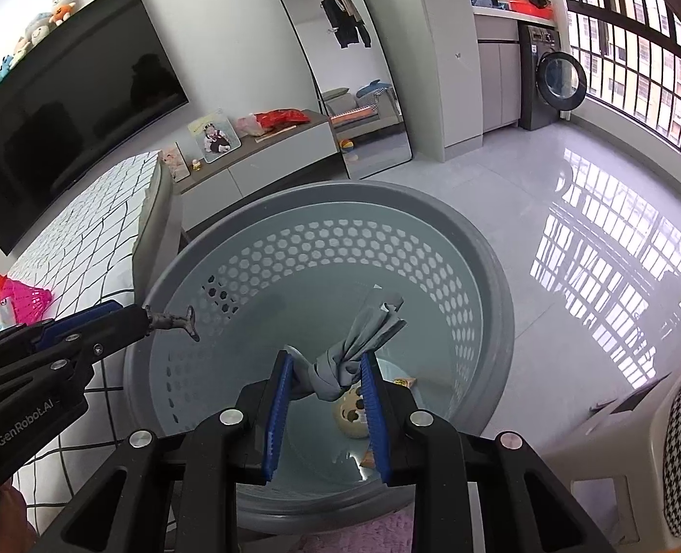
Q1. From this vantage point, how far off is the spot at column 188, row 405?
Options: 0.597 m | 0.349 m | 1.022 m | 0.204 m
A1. 0.204 m

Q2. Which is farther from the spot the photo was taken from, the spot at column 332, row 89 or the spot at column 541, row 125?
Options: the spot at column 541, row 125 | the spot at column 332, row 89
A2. the spot at column 541, row 125

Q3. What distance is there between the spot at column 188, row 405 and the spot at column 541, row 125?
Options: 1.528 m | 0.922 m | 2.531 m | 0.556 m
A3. 2.531 m

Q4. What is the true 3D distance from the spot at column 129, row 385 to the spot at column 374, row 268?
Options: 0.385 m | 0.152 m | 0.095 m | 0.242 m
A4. 0.242 m

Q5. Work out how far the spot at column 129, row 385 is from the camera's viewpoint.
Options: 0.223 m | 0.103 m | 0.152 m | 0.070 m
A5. 0.152 m

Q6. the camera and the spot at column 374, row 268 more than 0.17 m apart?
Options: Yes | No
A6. Yes

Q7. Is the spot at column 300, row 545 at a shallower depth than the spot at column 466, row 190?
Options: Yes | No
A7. Yes

